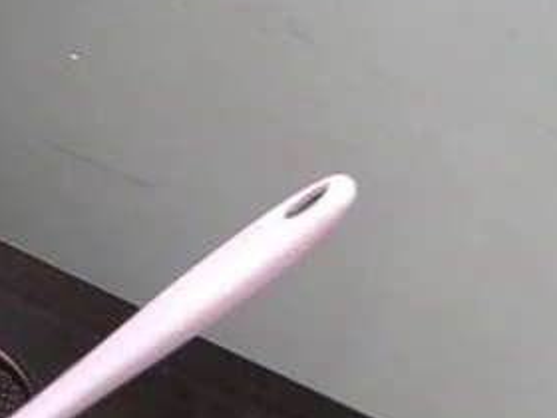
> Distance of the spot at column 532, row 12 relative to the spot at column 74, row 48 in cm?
39.4 centimetres
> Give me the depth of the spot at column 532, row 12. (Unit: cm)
64.5 centimetres
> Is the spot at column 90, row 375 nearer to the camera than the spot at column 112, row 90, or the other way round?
The spot at column 90, row 375
